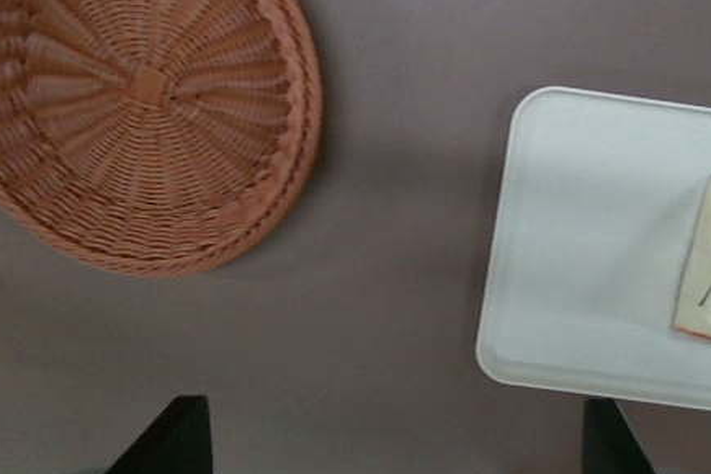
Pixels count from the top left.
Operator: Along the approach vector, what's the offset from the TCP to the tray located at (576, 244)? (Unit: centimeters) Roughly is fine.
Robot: 38
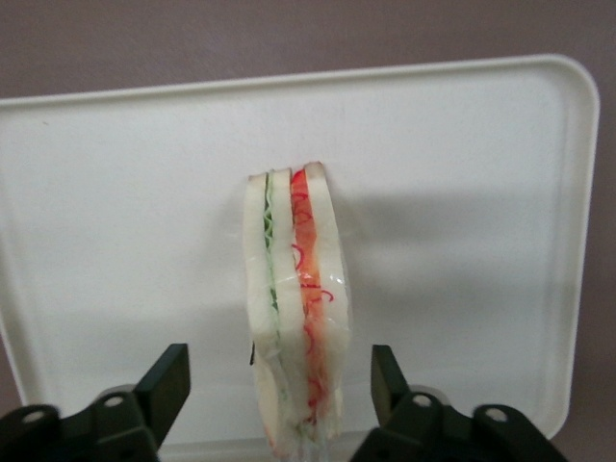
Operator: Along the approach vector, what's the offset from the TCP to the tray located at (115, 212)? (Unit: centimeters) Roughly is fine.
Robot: 8
